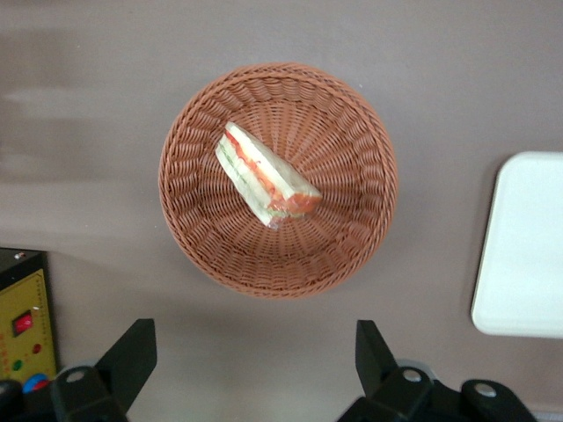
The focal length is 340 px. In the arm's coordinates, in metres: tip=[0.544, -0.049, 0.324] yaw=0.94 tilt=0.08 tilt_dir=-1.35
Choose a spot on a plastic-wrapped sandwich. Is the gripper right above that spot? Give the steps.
Plastic-wrapped sandwich: pixel (276, 192)
Where the gripper would land: (281, 223)
Offset right in the picture ≈ -0.004 m
Offset up in the picture ≈ 0.031 m
Picture right, in the arm's axes = (cos(yaw), sin(yaw)) = (cos(0.94), sin(0.94)) = (0.590, 0.808)
Picture up, in the arm's axes = (-sin(yaw), cos(yaw)) = (-0.808, 0.590)
Move = offset right * picture right + offset up * picture up = -0.004 * (0.590, 0.808) + 0.031 * (-0.808, 0.590) = (-0.027, 0.015) m
Target = tip + move = (0.544, -0.049) + (-0.027, 0.015) = (0.517, -0.034) m
Distance to move = sqrt((-0.027)^2 + 0.015^2) = 0.031 m
Lined up (within 0.02 m)? 0.031 >= 0.02, so no
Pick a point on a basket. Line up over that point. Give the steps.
Basket: pixel (315, 122)
Where the gripper would land: (281, 223)
Offset right in the picture ≈ 0.039 m
Offset up in the picture ≈ 0.104 m
Picture right, in the arm's axes = (cos(yaw), sin(yaw)) = (cos(0.94), sin(0.94)) = (0.590, 0.808)
Picture up, in the arm's axes = (-sin(yaw), cos(yaw)) = (-0.808, 0.590)
Move = offset right * picture right + offset up * picture up = 0.039 * (0.590, 0.808) + 0.104 * (-0.808, 0.590) = (-0.061, 0.093) m
Target = tip + move = (0.544, -0.049) + (-0.061, 0.093) = (0.483, 0.044) m
Distance to move = sqrt((-0.061)^2 + 0.093^2) = 0.111 m
Lined up before the move (within 0.02 m)? 0.111 >= 0.02, so no
